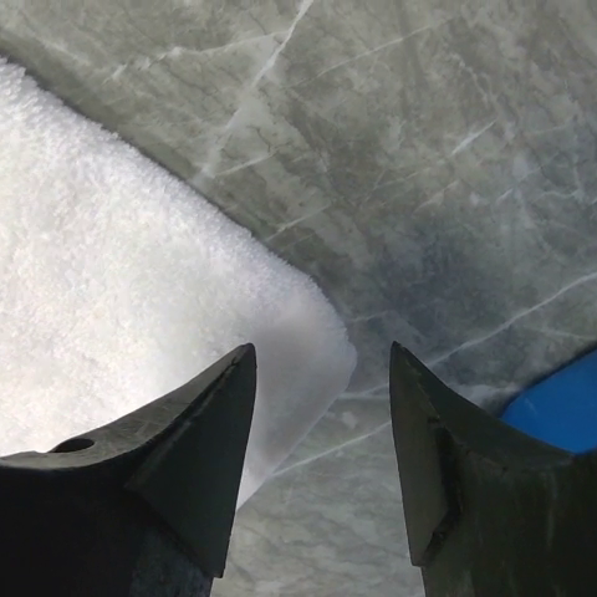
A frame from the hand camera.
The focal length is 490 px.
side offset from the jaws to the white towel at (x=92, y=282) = 72 mm to the left
